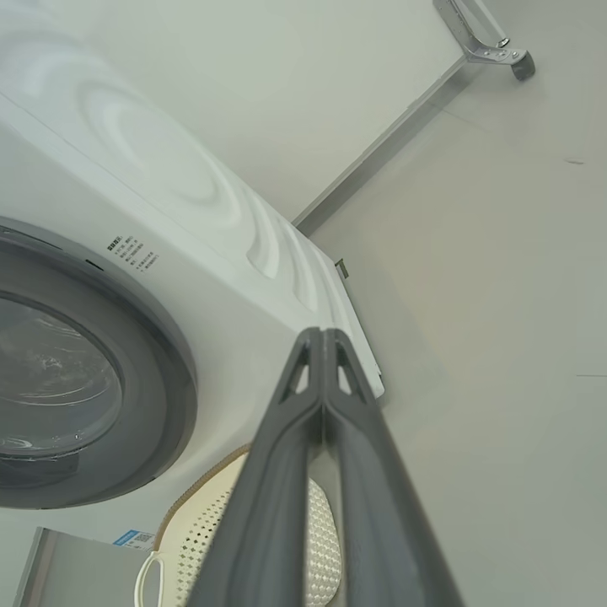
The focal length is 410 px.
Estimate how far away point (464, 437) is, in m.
0.534
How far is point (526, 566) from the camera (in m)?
0.411
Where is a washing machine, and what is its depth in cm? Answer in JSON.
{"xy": [48, 292], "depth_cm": 41.5}
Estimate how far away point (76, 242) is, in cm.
41.9
